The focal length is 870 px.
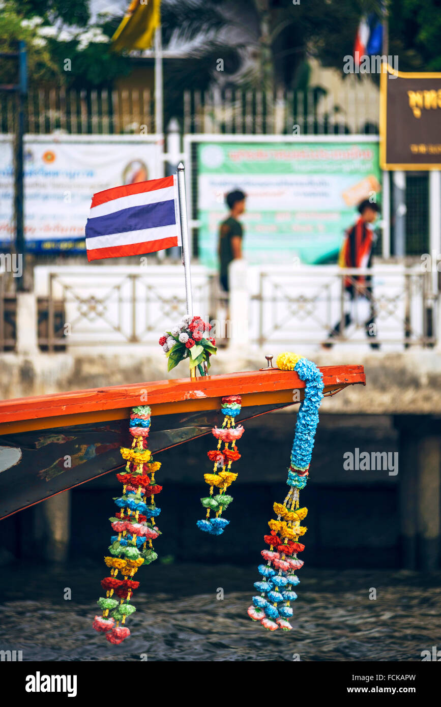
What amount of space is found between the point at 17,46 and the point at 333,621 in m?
8.49

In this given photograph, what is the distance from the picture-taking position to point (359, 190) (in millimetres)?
12398

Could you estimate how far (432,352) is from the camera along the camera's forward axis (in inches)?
397

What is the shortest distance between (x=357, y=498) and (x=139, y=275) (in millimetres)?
5167

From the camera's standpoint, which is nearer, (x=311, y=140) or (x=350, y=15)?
(x=311, y=140)

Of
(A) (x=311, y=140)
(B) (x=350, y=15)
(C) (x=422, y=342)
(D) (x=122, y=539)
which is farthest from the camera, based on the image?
(B) (x=350, y=15)

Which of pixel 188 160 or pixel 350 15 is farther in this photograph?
pixel 350 15

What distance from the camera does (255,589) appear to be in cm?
1155

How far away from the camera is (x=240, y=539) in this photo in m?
13.1

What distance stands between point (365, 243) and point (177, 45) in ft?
20.5

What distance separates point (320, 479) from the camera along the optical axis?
12961mm

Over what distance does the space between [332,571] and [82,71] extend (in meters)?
8.91

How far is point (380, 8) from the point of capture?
14.0 metres

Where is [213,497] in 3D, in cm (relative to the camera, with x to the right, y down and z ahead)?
(-5, 106, 641)

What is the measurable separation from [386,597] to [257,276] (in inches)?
183

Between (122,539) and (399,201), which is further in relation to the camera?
(399,201)

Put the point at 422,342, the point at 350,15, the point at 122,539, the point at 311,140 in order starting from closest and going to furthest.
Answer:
the point at 122,539, the point at 422,342, the point at 311,140, the point at 350,15

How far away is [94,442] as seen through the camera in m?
6.68

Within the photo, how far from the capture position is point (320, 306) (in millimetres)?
11812

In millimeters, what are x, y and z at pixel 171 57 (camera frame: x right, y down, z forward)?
(-859, -5214, 15328)

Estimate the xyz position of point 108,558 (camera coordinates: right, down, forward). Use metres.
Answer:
(-0.81, 1.48, 6.27)

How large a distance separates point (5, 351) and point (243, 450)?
4.26m

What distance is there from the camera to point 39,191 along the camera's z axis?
12438mm
